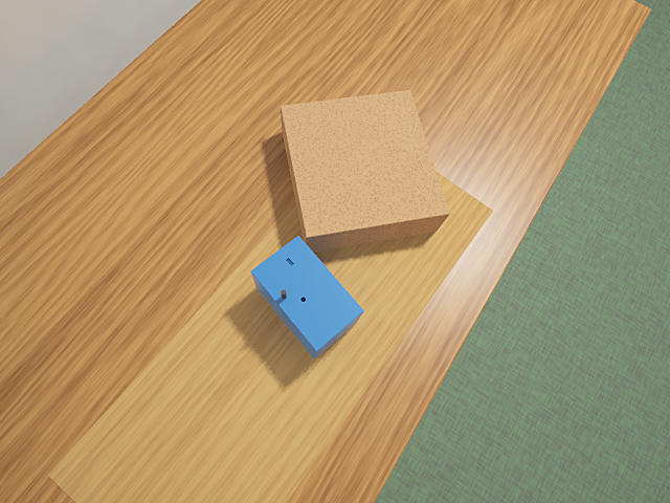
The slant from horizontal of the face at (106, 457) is 0 degrees.
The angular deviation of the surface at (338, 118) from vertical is 90 degrees.
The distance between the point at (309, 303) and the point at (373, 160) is 20.1 cm.
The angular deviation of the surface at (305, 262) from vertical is 90 degrees.
